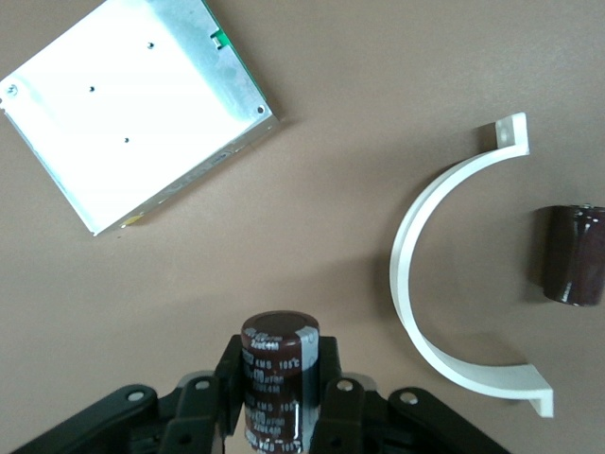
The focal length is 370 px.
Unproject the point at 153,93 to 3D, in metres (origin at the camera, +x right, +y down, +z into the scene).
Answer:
(-0.085, -0.077, 0.204)

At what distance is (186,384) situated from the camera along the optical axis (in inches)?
4.65

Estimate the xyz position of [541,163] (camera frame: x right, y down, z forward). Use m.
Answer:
(0.156, -0.045, 0.241)

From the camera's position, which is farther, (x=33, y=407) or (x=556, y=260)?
(x=33, y=407)

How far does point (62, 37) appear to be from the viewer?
0.658 feet

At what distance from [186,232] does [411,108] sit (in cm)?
17.3

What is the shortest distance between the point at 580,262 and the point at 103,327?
328mm

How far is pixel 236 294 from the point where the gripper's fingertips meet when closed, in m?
0.11

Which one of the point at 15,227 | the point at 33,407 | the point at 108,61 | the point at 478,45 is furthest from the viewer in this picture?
the point at 33,407

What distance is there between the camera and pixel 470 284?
25.5 cm

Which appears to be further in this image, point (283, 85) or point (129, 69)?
point (283, 85)

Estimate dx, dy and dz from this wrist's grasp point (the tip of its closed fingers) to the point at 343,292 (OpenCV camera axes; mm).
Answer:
(37, -19, 95)

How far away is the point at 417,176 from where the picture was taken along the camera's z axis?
0.802ft

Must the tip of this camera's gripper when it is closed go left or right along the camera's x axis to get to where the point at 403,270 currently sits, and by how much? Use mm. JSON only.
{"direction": "right", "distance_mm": 73}

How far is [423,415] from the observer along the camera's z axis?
0.330ft

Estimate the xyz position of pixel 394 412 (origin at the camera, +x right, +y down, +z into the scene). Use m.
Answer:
(0.026, 0.053, 0.106)

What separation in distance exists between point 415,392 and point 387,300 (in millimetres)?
152

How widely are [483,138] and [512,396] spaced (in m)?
0.17

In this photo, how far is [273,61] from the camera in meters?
0.24

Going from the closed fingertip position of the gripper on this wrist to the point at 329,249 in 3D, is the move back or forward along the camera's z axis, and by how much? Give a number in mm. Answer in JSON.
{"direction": "forward", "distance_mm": 90}

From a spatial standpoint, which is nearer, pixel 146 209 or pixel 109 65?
pixel 109 65

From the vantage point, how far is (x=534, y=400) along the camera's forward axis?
25.0cm

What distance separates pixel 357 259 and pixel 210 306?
0.364 feet

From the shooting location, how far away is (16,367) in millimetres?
277

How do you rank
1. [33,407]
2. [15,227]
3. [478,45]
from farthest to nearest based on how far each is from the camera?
1. [33,407]
2. [15,227]
3. [478,45]

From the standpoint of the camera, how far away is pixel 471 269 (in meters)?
0.25

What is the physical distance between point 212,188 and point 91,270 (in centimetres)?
10.8
